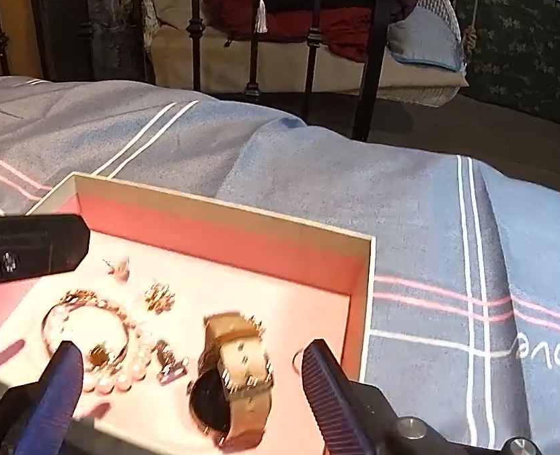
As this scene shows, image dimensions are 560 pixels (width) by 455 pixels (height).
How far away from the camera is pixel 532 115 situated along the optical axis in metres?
2.124

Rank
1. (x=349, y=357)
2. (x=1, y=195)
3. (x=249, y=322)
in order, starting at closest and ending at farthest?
(x=249, y=322), (x=349, y=357), (x=1, y=195)

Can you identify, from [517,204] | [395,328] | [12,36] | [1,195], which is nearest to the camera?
[395,328]

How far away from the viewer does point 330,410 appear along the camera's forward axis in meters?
0.095

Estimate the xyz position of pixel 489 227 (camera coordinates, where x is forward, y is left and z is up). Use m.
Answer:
(0.329, -0.185, 0.001)

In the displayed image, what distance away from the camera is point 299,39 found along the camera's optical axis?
1208 millimetres

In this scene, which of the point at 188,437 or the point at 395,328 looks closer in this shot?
the point at 188,437

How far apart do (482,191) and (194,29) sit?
598 millimetres

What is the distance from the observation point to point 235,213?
244 millimetres

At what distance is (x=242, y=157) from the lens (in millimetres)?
356

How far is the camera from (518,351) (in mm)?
227

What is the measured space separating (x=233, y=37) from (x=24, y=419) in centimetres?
132.6

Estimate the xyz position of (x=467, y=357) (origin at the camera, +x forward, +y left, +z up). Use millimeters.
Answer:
(233, -121, -78)

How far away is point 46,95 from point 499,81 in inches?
91.98

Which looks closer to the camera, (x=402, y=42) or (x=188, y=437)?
(x=188, y=437)

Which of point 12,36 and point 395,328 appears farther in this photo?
point 12,36

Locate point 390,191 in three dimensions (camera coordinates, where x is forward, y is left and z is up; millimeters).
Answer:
(354, -98, 31)

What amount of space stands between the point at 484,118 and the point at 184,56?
5.135 feet

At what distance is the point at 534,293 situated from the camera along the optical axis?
27.3 centimetres

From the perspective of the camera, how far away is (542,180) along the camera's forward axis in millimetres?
1537

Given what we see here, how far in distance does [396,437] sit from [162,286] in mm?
193

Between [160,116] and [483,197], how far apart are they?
0.323 meters

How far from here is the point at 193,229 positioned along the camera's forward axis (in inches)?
10.14
